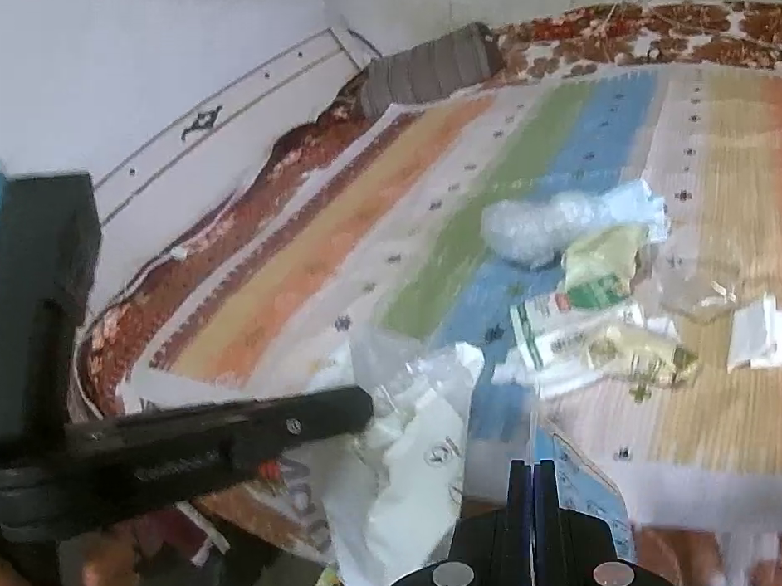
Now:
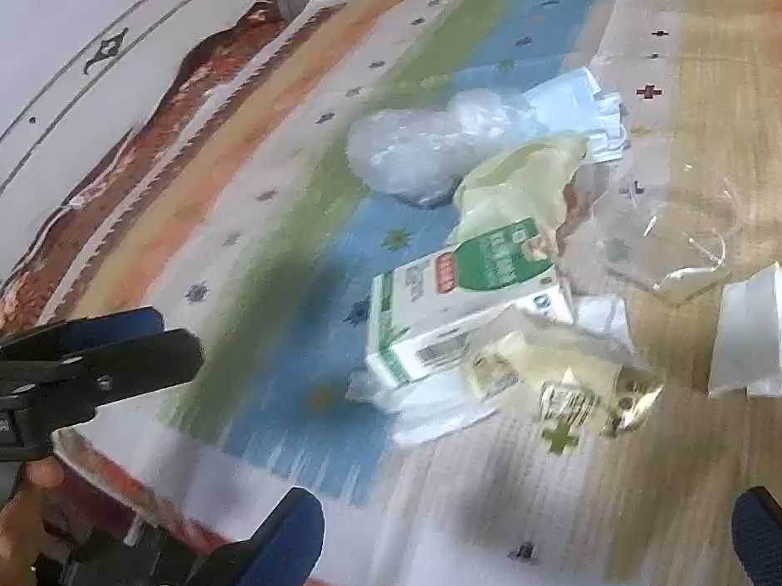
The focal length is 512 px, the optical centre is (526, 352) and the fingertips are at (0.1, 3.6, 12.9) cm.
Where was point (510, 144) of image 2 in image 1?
[594, 229]
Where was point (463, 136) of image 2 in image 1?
[566, 222]
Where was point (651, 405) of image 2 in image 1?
[694, 371]
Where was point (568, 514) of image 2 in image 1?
[649, 431]
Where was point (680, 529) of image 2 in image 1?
[716, 438]
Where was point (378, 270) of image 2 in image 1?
[508, 305]
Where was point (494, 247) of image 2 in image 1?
[593, 289]
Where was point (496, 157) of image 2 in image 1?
[586, 237]
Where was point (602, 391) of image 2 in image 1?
[666, 359]
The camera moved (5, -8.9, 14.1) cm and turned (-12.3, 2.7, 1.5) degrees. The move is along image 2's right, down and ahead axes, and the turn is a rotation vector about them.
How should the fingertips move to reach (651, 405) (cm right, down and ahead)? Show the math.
Same point in image 1: (694, 371)
Lens distortion: small
Without the rotation = (694, 371) rotated by (12.3, -2.7, -1.5) degrees = (669, 256)
Parallax in y = 256 − 405 = -149 px
Pixels from centre = 256 − 352 = -96 px
Depth = (focal length × move down − pixels from centre × move ahead) / parallax = (512 × (-8.9) − (-96) × 14.1) / (-149) = (-4556.8 − (-1353.6)) / (-149) = -3203.2 / (-149) = 21.5 cm
Right of the camera ≈ 5.4 cm
Down from the camera ≈ 2.3 cm
Offset = (right, down, depth) − fingertips = (5.4, 2.3, 21.5) − (0.1, 3.6, 12.9) = (5.3, -1.3, 8.6) cm
Would closing now pinch that exact spot? no
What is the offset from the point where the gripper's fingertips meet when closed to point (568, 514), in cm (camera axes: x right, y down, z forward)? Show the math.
Same point in image 1: (649, 431)
Lens distortion: small
Without the rotation = (649, 431) rotated by (12.3, -2.7, -1.5) degrees = (623, 317)
Parallax in y = 317 − 514 = -197 px
Pixels from centre = 317 − 352 = -35 px
Depth = (focal length × move down − pixels from centre × move ahead) / parallax = (512 × (-8.9) − (-35) × 14.1) / (-197) = (-4556.8 − (-493.5)) / (-197) = -4063.3 / (-197) = 20.6 cm
Right of the camera ≈ 1.7 cm
Down from the camera ≈ 6.8 cm
Offset = (right, down, depth) − fingertips = (1.7, 6.8, 20.6) − (0.1, 3.6, 12.9) = (1.6, 3.2, 7.7) cm
Would closing now pinch that exact spot? no
